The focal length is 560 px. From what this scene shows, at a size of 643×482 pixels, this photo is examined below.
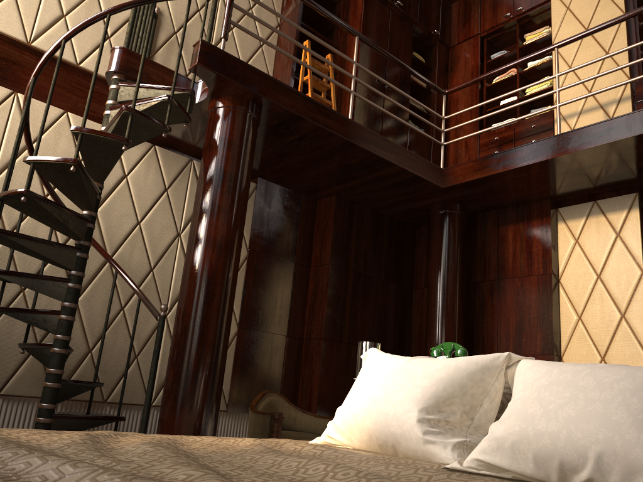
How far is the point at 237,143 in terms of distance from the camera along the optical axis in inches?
128

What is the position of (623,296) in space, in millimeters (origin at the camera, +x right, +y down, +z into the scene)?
(2097, 386, 3870)

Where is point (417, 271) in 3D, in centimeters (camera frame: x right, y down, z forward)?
(90, 29, 522)

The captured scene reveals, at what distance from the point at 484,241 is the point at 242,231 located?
238 centimetres

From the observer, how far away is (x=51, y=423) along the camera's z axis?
2.73m

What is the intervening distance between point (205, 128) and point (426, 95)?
9.09ft

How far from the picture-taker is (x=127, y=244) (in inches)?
146

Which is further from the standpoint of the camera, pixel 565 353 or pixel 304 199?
pixel 304 199

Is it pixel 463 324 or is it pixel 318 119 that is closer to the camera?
pixel 318 119

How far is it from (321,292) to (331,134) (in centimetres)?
142

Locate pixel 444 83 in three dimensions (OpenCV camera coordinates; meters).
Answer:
(1.26, -1.61, 5.69)

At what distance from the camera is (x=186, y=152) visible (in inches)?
165

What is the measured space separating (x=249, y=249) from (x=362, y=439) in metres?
3.03

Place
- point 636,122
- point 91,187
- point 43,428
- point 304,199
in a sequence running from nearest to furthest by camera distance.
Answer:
point 43,428
point 91,187
point 636,122
point 304,199

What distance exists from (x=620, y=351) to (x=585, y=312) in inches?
14.2

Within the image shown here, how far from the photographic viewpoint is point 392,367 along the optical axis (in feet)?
4.90

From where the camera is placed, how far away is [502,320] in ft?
14.5

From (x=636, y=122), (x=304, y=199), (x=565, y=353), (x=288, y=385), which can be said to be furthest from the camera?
(x=304, y=199)

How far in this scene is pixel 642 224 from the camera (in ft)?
12.9

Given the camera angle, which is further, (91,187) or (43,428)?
(91,187)

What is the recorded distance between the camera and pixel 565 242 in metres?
4.29

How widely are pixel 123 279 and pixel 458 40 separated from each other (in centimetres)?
416

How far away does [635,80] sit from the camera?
3.48 metres
